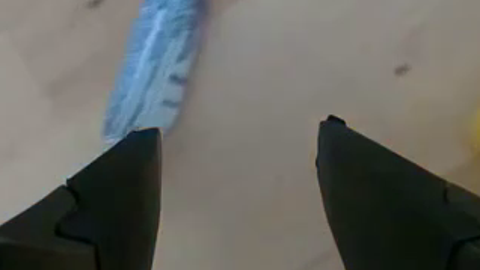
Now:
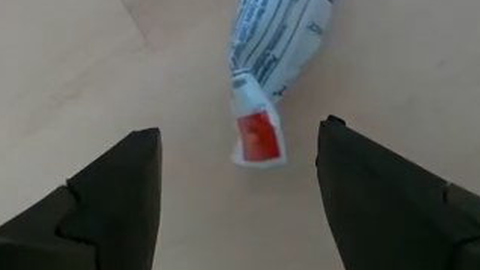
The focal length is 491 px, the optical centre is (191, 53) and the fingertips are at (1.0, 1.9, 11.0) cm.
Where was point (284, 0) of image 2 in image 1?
[140, 87]
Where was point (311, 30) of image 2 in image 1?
[165, 105]
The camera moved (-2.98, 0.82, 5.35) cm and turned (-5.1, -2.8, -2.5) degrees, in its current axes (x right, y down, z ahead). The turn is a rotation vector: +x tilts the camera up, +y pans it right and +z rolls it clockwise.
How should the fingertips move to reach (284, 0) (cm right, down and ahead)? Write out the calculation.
Same point in image 1: (140, 87)
Lens distortion: small
Without the rotation = (140, 87) rotated by (5.1, 2.8, 2.5) degrees = (164, 41)
Shift in x = 164 − 284 = -120 px
Pixels from centre = 164 − 191 = -27 px
Depth = (focal length × move right − pixels from centre × move ahead) ÷ shift = (491 × (-2.98) − (-27) × 5.35) ÷ (-120) = (-1463.18 − (-144.45)) ÷ (-120) = -1318.73 ÷ (-120) = 11.0 cm
Right of the camera = (x − centre x) × depth ÷ focal length = (284 − 191) × 11.0 ÷ 491 = 2.1 cm
Down from the camera = (y − centre y) × depth ÷ focal length = (0 − 53) × 11.0 ÷ 491 = -1.2 cm
Offset = (right, down, depth) − fingertips = (2.1, -1.2, 11.0) − (1.0, 1.9, 11.0) = (1.1, -3.1, 0.0) cm
Would the fingertips close on that exact spot? no
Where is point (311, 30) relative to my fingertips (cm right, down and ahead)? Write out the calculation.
Same point in image 1: (165, 105)
Lens distortion: small
Without the rotation = (165, 105) rotated by (5.1, 2.8, 2.5) degrees = (188, 60)
Shift in x = 188 − 311 = -123 px
Pixels from centre = 188 − 191 = -3 px
Depth = (focal length × move right − pixels from centre × move ahead) ÷ shift = (491 × (-2.98) − (-3) × 5.35) ÷ (-123) = (-1463.18 − (-16.05)) ÷ (-123) = -1447.13 ÷ (-123) = 11.8 cm
Right of the camera = (x − centre x) × depth ÷ focal length = (311 − 191) × 11.8 ÷ 491 = 2.9 cm
Down from the camera = (y − centre y) × depth ÷ focal length = (30 − 53) × 11.8 ÷ 491 = -0.6 cm
Offset = (right, down, depth) − fingertips = (2.9, -0.6, 11.8) − (1.0, 1.9, 11.0) = (1.9, -2.5, 0.8) cm
Would the fingertips close on that exact spot? no
